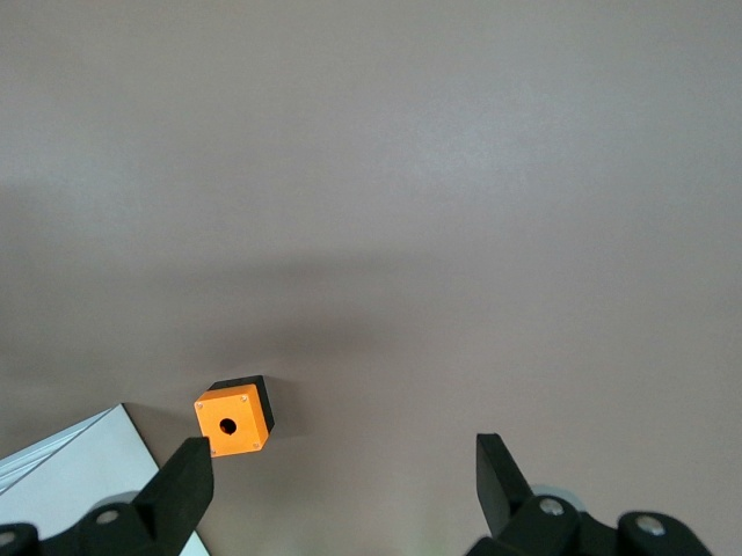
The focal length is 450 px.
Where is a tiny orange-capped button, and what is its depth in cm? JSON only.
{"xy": [233, 410], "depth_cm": 55.8}
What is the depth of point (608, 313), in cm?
57.1
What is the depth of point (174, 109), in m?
0.555
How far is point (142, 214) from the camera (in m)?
0.582
